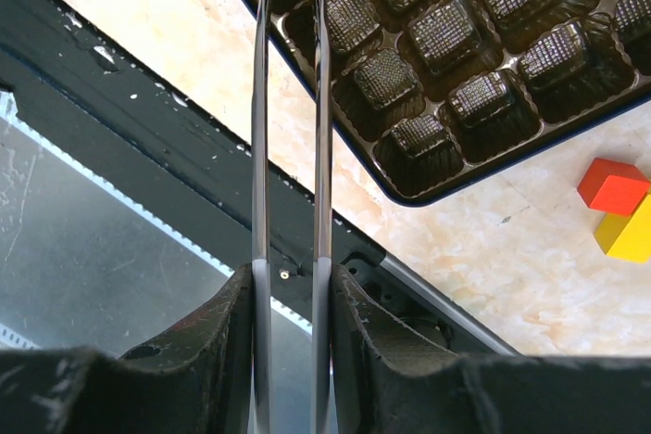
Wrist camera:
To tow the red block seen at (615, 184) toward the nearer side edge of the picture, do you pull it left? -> no
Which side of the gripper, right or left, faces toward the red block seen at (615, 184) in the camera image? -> right
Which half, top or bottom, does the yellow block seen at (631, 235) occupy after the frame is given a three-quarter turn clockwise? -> top
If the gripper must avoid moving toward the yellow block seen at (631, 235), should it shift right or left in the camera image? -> left
